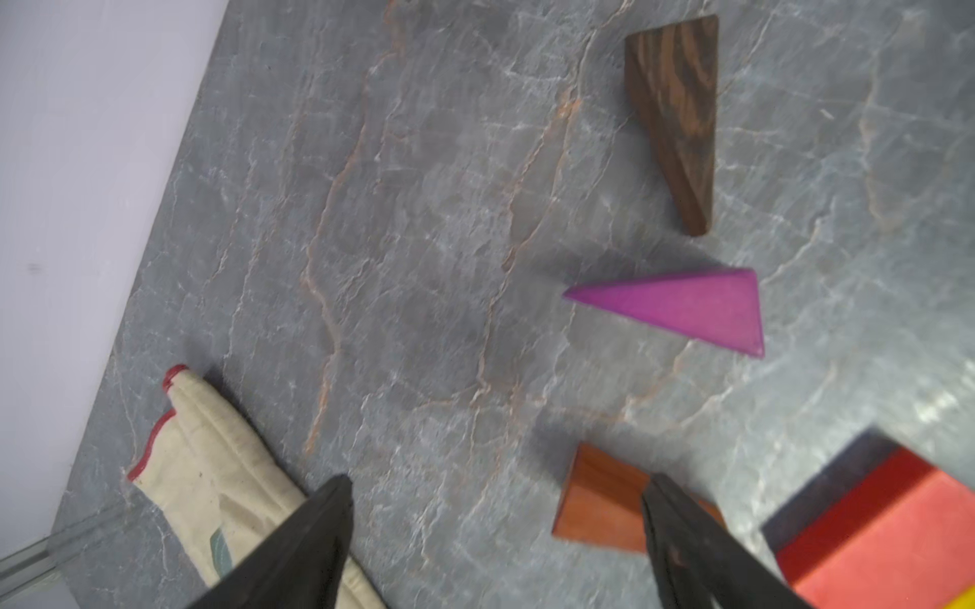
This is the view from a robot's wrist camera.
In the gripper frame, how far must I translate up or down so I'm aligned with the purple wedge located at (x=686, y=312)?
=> Around 3.5 cm up, I think.
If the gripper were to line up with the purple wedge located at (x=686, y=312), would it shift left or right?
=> Right!
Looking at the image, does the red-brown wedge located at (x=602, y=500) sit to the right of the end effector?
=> yes
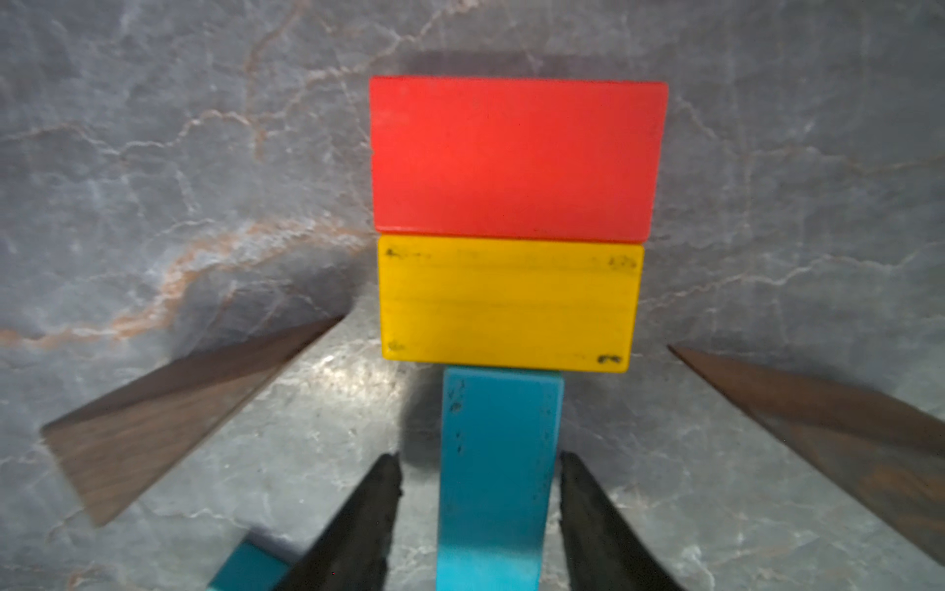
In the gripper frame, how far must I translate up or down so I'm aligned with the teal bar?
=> Around 1.4 cm up, I think.
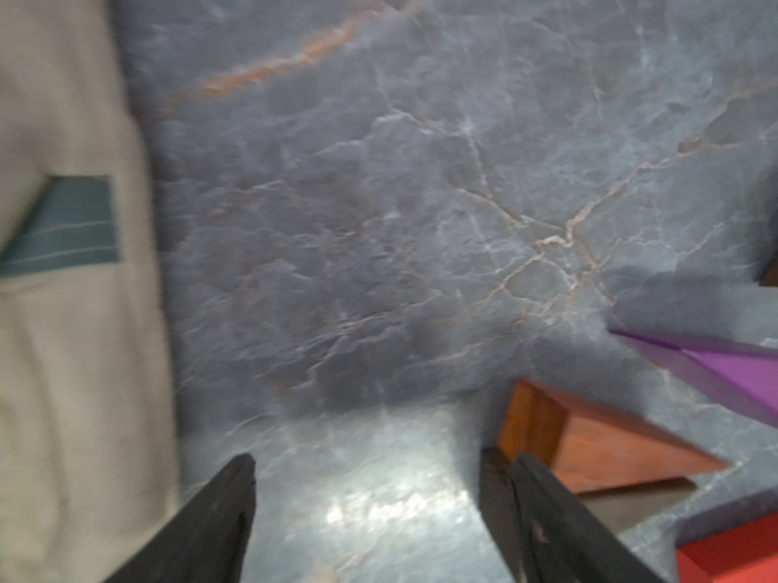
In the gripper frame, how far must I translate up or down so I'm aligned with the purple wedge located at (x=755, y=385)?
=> Around 1.7 cm up, I think.
